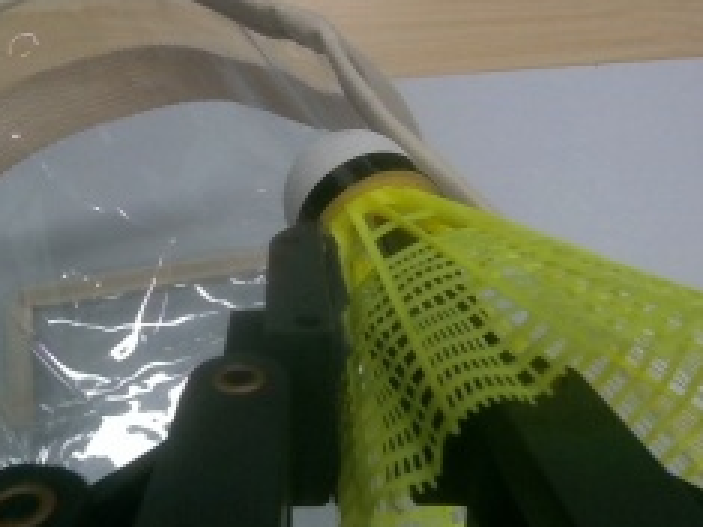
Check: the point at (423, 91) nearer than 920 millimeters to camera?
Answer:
Yes.
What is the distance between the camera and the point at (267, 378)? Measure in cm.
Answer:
7.1 centimeters.
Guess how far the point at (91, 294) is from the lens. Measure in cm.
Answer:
28.6 centimeters.
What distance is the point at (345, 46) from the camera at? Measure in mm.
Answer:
129 millimeters.
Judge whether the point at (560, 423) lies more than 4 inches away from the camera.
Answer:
No.
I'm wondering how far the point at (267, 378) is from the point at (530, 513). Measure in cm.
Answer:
2.9 centimeters.
